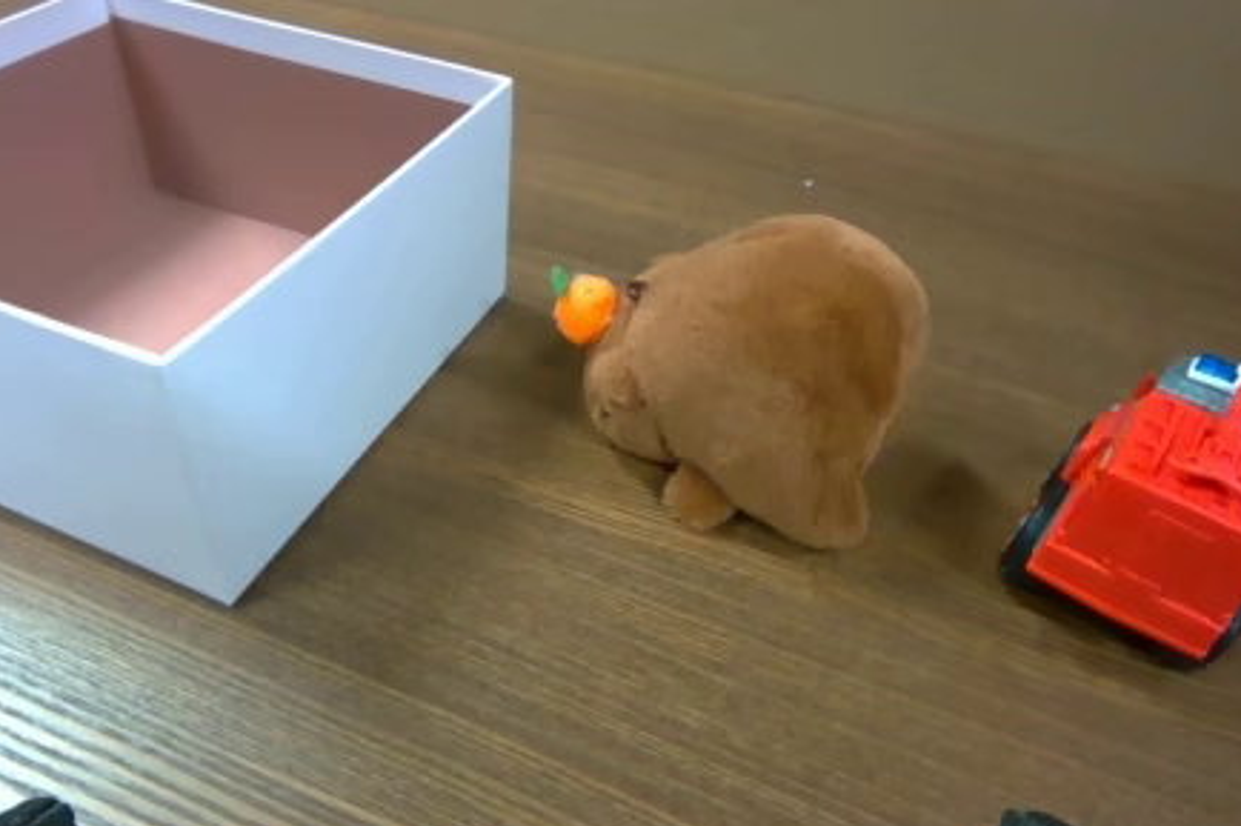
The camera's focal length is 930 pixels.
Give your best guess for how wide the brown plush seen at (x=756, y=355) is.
9.3cm
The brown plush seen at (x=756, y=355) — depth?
26.8cm
